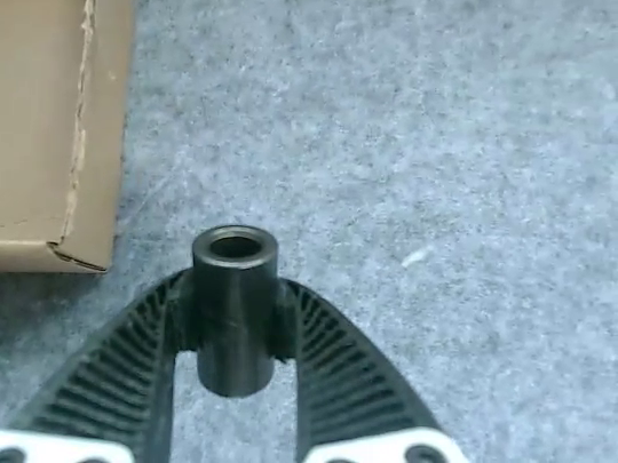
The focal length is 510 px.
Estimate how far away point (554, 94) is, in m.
0.216
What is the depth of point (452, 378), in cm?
18.8
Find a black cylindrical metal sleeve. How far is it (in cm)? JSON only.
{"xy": [235, 279], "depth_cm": 10.8}
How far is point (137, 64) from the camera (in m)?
0.223
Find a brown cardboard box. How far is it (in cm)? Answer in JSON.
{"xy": [8, 8], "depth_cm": 22.9}
